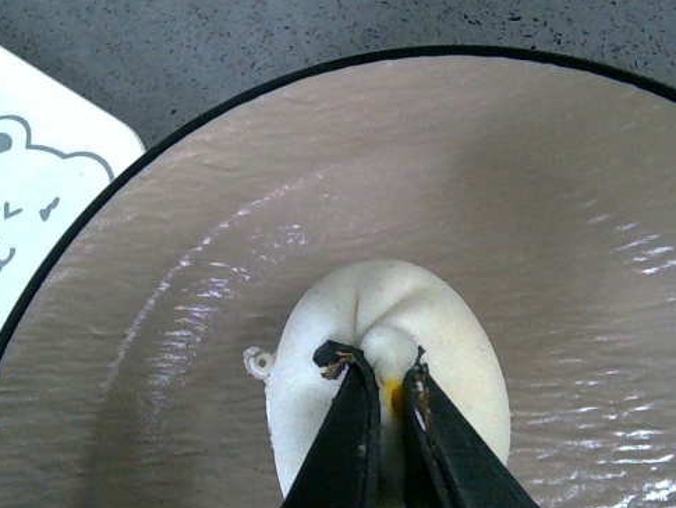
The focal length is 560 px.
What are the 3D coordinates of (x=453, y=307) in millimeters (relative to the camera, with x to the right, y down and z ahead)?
(22, 10, 108)

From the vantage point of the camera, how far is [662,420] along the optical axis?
12.9cm

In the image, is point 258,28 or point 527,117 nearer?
point 527,117

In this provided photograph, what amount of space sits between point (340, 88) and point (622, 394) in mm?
109

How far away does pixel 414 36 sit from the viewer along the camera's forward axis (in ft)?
0.75

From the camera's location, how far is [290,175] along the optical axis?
0.542 feet

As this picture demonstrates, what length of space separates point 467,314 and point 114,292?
98 mm

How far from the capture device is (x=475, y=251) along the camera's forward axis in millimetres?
157

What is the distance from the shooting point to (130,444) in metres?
0.14

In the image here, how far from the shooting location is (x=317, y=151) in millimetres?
164

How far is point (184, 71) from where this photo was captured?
0.804ft

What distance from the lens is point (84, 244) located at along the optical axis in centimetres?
15.4

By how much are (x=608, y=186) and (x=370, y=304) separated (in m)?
0.08

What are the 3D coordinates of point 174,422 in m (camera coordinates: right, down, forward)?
(-0.045, 0.046, 0.150)

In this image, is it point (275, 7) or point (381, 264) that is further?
point (275, 7)

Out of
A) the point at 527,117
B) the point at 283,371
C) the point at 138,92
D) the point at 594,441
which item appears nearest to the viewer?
the point at 283,371

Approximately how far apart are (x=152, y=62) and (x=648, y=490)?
0.24m

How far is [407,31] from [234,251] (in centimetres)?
12.7

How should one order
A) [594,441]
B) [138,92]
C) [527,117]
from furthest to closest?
[138,92] > [527,117] > [594,441]

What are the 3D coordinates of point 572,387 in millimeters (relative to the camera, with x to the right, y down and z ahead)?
(58, 33, 138)

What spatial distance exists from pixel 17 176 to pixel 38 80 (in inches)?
1.77

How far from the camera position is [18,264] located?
21.6 cm

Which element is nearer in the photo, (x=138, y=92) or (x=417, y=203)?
(x=417, y=203)
